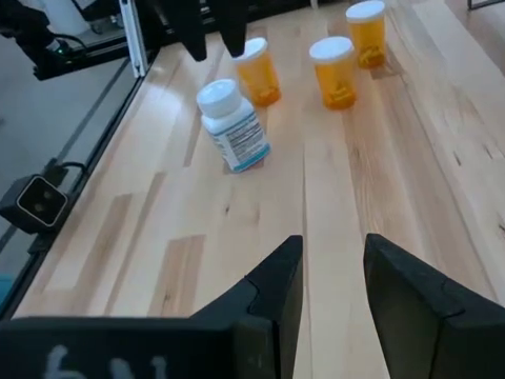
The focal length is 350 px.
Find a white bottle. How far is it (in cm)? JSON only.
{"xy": [230, 122], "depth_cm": 32.1}
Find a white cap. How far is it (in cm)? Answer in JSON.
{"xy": [219, 96], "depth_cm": 30.8}
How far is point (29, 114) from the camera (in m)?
2.892
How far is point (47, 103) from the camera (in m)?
2.951
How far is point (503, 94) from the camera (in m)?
0.339
